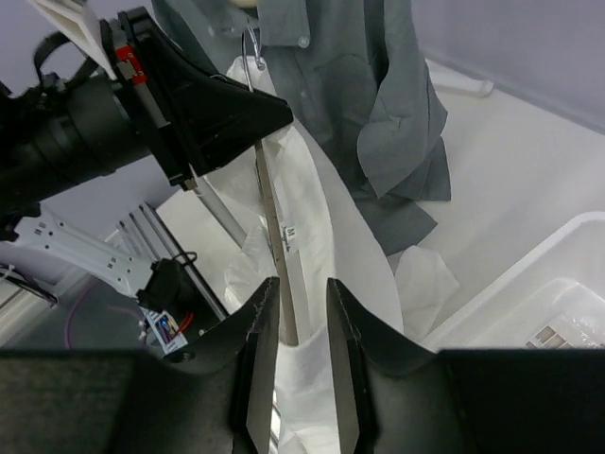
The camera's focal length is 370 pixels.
Question: Who's closer to the camera, the spot at pixel (x=25, y=139) or the grey-green shirt at (x=378, y=104)?
Answer: spot at pixel (x=25, y=139)

Question: For the spot at pixel (x=350, y=43) and the spot at pixel (x=178, y=379), whose distance to the camera is larger?
Answer: spot at pixel (x=350, y=43)

Question: Compute the depth of the spot at pixel (x=270, y=33) in camera coordinates. [inches]
Answer: 15

Question: Camera distance of the spot at pixel (x=404, y=164) in inches?
Answer: 20

Question: How far does the camera sit from the spot at pixel (x=301, y=376) in inches?
Answer: 9

